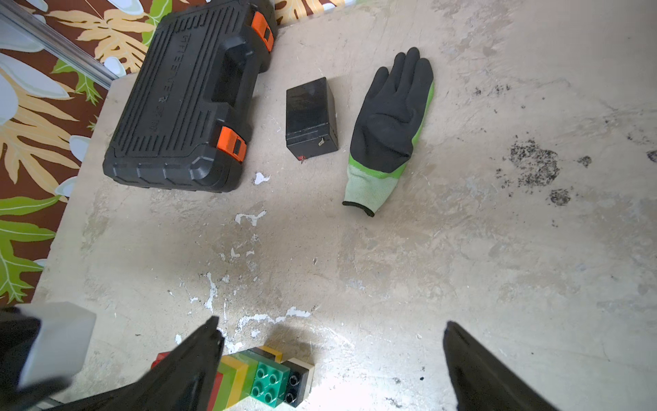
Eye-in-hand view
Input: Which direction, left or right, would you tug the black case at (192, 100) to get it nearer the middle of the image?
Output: right
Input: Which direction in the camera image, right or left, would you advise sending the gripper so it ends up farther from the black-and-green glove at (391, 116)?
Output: left
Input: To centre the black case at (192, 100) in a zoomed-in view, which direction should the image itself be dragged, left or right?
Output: right
